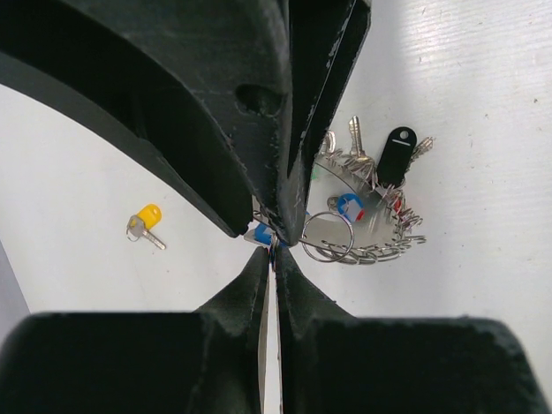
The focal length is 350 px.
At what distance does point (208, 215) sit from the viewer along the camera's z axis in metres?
0.114

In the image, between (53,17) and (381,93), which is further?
(381,93)

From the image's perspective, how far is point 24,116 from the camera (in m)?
0.409

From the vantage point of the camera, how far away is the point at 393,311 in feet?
1.035

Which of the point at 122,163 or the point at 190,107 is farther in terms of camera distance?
the point at 122,163

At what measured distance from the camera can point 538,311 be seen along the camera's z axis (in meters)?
0.272

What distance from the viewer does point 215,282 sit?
38.1 cm

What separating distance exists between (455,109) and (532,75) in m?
0.048

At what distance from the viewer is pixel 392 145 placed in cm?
27.1

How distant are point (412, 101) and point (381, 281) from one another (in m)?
0.155

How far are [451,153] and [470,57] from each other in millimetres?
66

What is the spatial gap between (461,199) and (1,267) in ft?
2.044

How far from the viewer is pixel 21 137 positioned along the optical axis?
0.422 metres

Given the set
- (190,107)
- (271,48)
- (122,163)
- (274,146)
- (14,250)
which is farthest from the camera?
(14,250)

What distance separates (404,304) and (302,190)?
9.46 inches

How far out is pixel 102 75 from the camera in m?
0.067

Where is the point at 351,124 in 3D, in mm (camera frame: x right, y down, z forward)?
(61, -66, 279)

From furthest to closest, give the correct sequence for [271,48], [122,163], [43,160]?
[43,160] > [122,163] > [271,48]

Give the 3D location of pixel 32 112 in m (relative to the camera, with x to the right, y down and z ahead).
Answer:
(-0.286, -0.111, 0.402)

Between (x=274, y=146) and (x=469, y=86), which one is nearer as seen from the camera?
(x=274, y=146)

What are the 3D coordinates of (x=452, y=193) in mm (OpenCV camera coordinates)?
(137, -10, 268)

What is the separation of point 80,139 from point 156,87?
36.7cm

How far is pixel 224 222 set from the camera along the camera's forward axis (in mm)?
117
